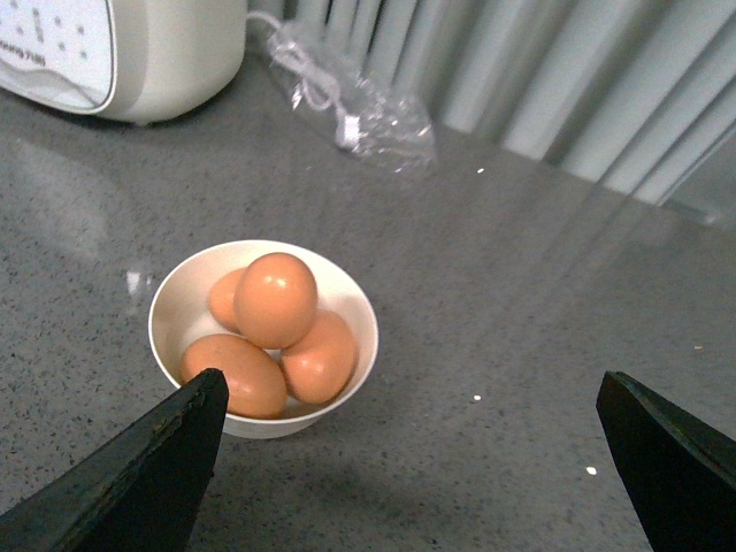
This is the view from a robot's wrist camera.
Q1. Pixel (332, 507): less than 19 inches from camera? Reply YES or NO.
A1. YES

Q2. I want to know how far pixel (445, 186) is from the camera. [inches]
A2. ~19.0 inches

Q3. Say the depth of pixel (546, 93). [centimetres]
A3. ~56.1 centimetres

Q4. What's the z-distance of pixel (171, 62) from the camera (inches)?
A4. ~13.9 inches

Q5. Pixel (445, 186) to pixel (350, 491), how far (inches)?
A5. ~13.2 inches

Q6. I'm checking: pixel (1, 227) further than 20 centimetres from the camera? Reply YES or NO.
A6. YES

